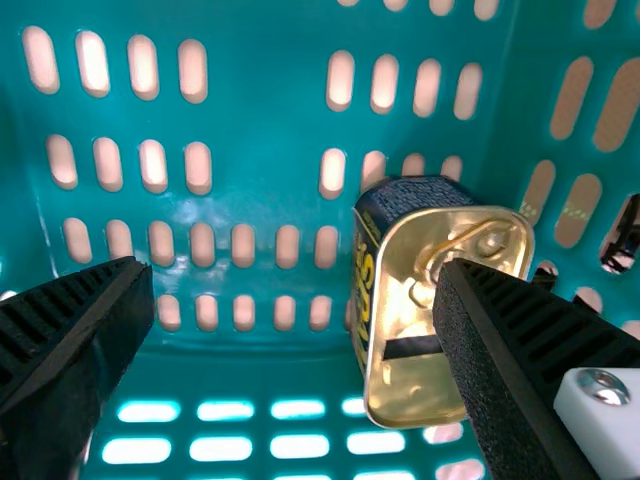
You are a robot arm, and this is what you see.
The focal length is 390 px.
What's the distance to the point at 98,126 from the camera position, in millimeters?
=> 152 mm
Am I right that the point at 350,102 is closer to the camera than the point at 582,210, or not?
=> no
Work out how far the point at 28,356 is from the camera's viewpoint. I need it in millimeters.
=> 74 mm
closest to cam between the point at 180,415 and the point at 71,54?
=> the point at 71,54
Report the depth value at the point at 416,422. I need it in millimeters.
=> 165 mm
